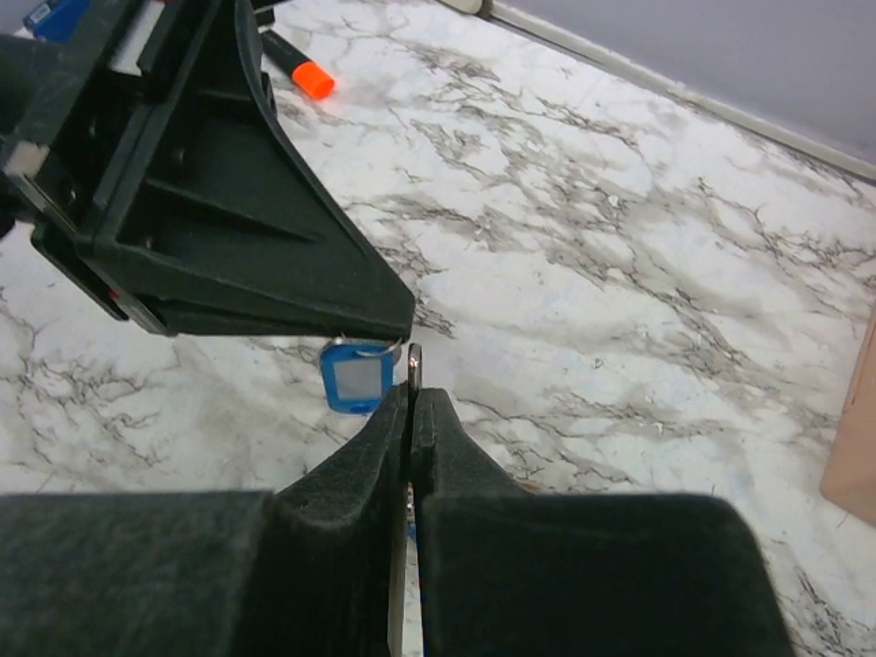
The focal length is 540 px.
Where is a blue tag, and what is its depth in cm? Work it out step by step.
Position in the image: (353, 368)
Endpoints: (322, 374), (391, 380)
Size in pixels = √((391 − 322)² + (380 − 374)²) = 69 px
True size ≈ 2.1 cm
Depth = focal length × true size / size in pixels = 540 × 2.1 / 69 = 16.4 cm
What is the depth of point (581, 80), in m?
0.514
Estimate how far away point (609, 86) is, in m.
0.510
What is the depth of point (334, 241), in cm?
15.7
